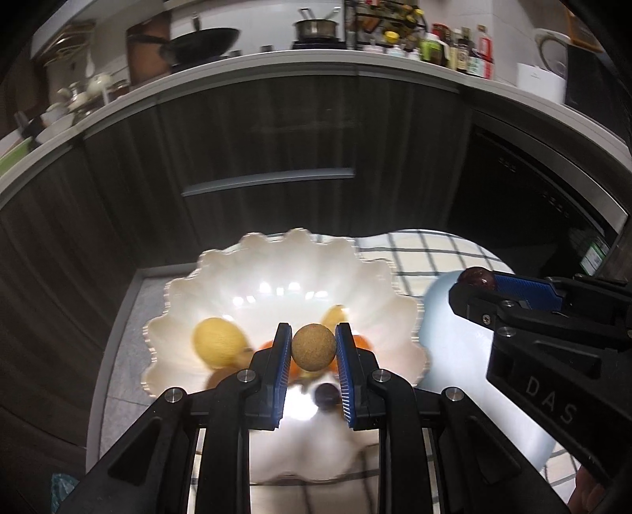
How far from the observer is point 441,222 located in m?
0.91

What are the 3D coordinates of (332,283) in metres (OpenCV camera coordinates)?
(0.026, 0.020, 0.319)

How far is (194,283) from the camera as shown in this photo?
0.28 m

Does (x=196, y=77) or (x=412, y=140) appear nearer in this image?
(x=196, y=77)

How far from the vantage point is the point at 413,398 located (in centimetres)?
6.2

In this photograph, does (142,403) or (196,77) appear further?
(142,403)

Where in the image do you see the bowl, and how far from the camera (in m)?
(277, 261), 0.328 m

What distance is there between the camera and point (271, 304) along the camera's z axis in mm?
316

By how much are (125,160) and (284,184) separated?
590 millimetres

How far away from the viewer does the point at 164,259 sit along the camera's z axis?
93.3 cm

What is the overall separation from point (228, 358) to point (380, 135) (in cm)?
74.1

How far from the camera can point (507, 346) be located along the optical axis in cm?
5.2

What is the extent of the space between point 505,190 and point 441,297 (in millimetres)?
519

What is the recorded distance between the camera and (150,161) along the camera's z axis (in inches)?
24.51

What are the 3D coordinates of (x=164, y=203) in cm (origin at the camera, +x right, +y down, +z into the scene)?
(-54.3, -23.6, 74.8)

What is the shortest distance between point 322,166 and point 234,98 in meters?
0.36

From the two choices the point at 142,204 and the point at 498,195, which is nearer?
the point at 498,195

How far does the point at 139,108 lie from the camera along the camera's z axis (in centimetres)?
48.0
